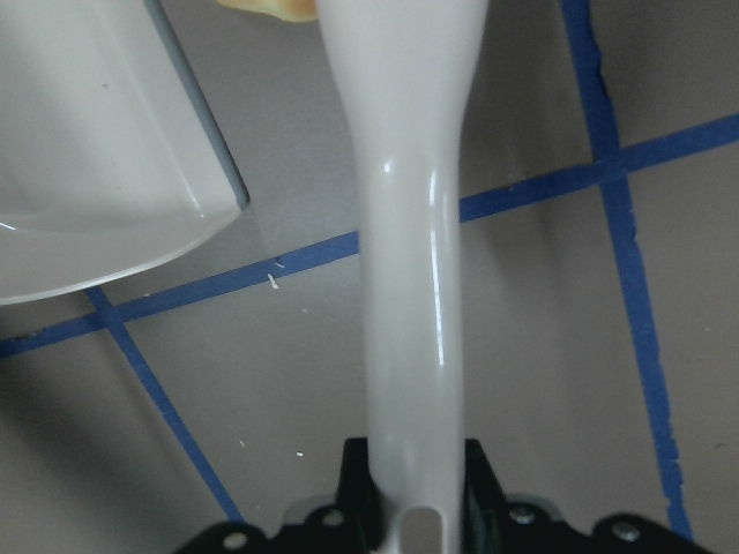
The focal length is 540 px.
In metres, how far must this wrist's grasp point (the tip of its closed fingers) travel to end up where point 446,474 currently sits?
0.03

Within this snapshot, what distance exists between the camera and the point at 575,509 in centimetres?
27.5

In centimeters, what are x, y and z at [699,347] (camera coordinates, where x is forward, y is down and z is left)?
(22.5, 2.9, -13.8)

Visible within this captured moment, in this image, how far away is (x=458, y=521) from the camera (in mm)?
131

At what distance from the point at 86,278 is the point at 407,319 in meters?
0.17

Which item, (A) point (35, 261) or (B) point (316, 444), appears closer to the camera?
(A) point (35, 261)

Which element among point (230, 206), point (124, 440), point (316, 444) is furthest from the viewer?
point (124, 440)

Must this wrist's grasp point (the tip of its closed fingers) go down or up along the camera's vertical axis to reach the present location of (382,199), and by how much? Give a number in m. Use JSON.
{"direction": "up", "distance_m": 0.076}

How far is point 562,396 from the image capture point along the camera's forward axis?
9.68 inches

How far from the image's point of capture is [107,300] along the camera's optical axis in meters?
0.26

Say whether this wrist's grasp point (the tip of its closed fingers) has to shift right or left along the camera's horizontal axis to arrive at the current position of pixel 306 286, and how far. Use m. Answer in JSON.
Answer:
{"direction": "left", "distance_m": 0.041}

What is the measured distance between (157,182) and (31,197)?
6.3 cm

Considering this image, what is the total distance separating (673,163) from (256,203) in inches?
6.40

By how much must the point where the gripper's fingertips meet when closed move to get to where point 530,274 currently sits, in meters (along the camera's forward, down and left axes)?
(0.062, -0.060, -0.054)

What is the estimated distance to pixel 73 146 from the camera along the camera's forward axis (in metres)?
0.23

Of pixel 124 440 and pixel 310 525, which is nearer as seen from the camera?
pixel 310 525

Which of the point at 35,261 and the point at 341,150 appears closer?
the point at 341,150

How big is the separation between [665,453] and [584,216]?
0.13 m

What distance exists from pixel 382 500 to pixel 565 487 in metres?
0.17

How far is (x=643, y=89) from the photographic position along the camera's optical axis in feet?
0.61

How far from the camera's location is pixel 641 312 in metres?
0.22

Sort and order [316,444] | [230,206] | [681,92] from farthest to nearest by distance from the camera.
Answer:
[316,444], [230,206], [681,92]

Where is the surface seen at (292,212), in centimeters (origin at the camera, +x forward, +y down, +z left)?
(22.7, -2.8, 3.3)

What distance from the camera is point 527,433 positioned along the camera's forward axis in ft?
0.85

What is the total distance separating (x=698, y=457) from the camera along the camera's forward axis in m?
0.25

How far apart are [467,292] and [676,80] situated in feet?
0.36

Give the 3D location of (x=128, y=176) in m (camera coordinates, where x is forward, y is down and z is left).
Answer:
(0.228, -0.044, 0.103)
